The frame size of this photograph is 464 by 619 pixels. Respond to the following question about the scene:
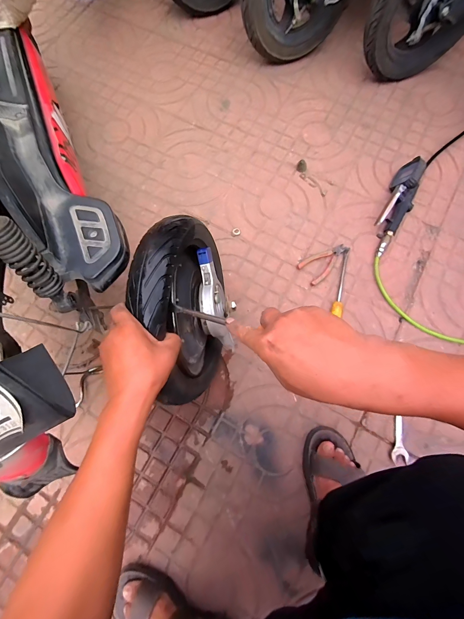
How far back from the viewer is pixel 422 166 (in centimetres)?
76.4

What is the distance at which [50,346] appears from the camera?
728 millimetres

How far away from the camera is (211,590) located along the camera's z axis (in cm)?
59.0

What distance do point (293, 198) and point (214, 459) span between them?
738 mm

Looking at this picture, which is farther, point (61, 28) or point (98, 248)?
point (61, 28)

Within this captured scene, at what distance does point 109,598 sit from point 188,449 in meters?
0.401

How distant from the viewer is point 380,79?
0.947 m

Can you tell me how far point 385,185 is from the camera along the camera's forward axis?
827mm

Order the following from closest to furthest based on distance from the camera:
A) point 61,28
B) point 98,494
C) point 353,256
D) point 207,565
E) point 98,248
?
point 98,494, point 98,248, point 207,565, point 353,256, point 61,28

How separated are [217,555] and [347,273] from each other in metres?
0.744

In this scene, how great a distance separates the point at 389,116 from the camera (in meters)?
0.901

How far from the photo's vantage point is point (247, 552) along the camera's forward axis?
0.598 meters

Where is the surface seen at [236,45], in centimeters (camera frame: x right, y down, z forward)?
(1.6, -97.0, 101.8)

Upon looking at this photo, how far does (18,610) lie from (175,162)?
95.7cm

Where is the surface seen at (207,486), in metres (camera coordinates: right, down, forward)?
(-0.057, 0.404, 0.633)

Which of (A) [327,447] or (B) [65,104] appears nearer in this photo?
(A) [327,447]

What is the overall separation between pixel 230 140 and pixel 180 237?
633 millimetres

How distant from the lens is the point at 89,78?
99.8cm

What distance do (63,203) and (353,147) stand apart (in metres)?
0.846

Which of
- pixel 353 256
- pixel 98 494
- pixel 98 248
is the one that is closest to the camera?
pixel 98 494

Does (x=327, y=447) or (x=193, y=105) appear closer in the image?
(x=327, y=447)

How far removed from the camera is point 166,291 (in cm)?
40.2

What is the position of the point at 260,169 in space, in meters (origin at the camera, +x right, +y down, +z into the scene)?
(0.089, -0.434, 0.857)
